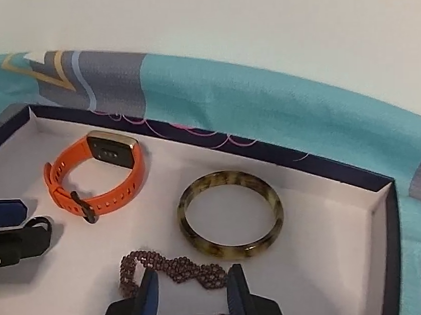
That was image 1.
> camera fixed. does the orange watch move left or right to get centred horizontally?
Right
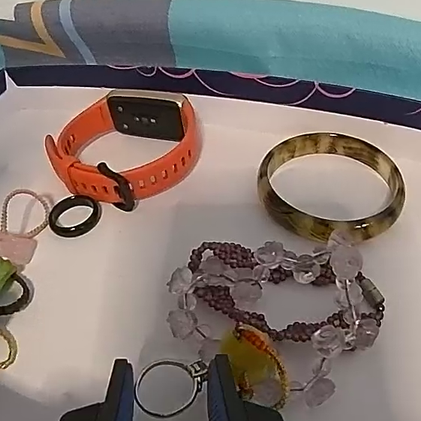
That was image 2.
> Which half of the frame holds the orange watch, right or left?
Left
